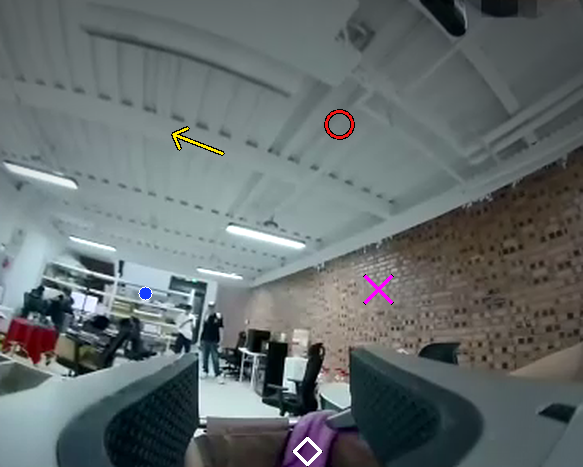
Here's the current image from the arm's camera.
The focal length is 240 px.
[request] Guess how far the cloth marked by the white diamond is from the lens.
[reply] 0.40 m or so.
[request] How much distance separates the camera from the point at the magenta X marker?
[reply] Somewhere near 3.09 m.
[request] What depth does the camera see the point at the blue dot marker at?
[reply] The camera is 4.89 m from the point at the blue dot marker.
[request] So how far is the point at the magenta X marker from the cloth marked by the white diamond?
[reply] Somewhere around 2.94 m.
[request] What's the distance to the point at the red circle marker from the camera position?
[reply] The depth is 1.99 m.
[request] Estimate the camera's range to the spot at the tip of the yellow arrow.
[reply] 1.99 m, roughly.
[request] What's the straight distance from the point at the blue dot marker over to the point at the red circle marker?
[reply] My estimate is 5.30 m.
